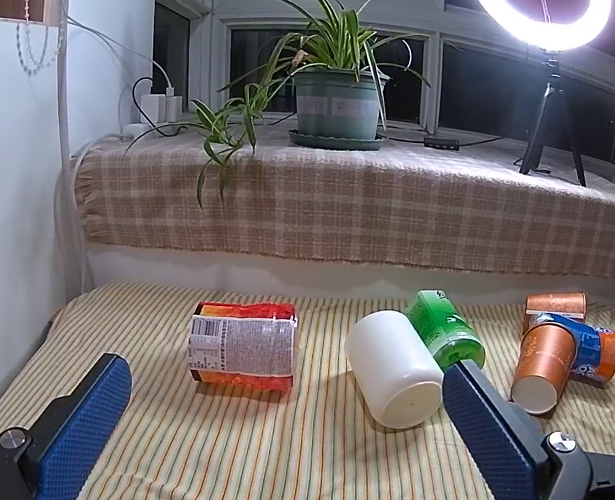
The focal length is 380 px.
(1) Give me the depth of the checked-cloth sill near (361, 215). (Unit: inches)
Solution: about 18.5 inches
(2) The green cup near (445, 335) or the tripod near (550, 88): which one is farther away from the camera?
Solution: the tripod
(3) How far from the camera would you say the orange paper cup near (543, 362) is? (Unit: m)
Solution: about 0.331 meters
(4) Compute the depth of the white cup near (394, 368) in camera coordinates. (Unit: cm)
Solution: about 30.6 centimeters
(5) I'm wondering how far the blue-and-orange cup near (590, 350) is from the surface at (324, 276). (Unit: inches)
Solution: about 14.2 inches
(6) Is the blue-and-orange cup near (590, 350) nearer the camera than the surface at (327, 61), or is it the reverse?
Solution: the blue-and-orange cup near (590, 350)
